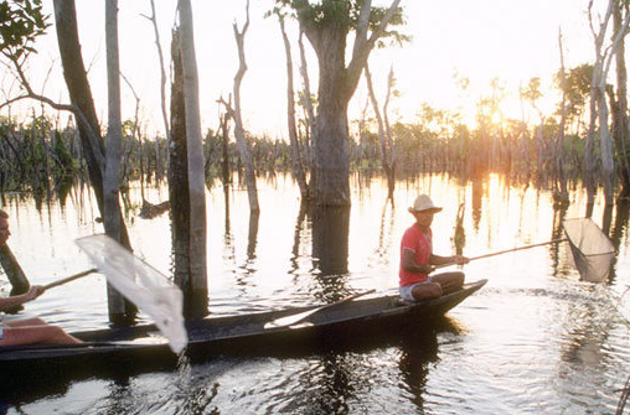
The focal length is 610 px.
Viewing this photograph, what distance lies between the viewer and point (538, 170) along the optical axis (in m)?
40.2

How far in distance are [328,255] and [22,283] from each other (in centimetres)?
650

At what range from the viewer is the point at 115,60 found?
26.1ft

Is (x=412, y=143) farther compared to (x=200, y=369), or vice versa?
(x=412, y=143)

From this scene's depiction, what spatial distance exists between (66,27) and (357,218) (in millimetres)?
13390

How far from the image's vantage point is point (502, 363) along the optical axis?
6298 mm

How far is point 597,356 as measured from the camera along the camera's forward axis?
6387 millimetres

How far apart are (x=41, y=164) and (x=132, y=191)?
7.00 meters

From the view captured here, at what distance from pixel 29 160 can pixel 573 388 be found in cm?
3649

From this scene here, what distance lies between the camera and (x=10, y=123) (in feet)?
146

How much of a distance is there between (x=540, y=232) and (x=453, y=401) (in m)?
12.4

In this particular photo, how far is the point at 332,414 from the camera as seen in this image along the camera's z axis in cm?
524

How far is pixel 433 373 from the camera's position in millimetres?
6150

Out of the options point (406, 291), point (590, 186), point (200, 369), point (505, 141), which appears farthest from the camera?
point (505, 141)

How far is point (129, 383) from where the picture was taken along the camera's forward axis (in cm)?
610

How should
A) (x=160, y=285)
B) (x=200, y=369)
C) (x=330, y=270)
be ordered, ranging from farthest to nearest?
(x=330, y=270) > (x=200, y=369) > (x=160, y=285)

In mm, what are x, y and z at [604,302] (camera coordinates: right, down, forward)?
(4465, 1468, 8868)

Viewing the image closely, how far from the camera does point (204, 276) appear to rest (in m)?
8.87

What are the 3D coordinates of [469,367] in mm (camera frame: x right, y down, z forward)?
(1656, 1714, 6273)

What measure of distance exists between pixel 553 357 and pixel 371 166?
5312cm

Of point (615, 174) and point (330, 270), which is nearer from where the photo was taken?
point (330, 270)

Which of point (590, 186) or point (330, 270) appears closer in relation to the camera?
point (330, 270)

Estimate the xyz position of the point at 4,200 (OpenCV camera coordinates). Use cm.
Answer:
(-1226, -17, 2640)
